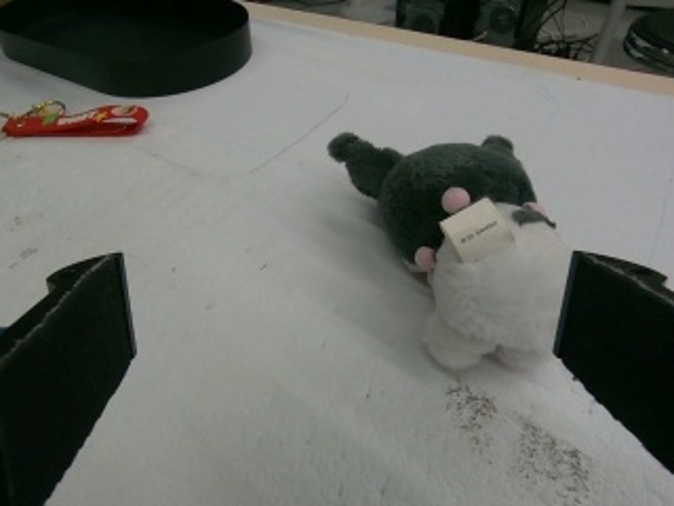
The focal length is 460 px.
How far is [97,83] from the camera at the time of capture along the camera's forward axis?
35.2 centimetres

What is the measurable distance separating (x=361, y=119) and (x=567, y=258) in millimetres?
195

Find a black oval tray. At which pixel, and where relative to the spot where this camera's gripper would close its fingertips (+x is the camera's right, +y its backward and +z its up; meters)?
[129,36], offset (-0.208, -0.330, 0.227)

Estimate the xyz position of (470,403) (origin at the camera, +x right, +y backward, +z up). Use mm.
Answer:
(48, -169, -54)

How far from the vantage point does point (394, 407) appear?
16.8cm

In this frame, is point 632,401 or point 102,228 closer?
point 632,401

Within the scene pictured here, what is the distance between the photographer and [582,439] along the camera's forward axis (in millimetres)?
161

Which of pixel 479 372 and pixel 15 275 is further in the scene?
pixel 15 275

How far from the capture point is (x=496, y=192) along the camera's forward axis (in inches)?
7.12

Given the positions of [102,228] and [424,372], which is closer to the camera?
[424,372]

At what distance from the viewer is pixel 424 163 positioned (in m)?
0.190

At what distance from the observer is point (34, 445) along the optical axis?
2.30 inches

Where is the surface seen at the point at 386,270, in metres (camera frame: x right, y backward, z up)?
(0.022, -0.215, -0.008)

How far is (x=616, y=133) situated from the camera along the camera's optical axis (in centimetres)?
29.9

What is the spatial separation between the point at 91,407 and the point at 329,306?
133mm

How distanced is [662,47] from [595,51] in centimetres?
72.6

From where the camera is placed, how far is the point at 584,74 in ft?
1.213

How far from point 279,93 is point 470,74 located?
14.9cm
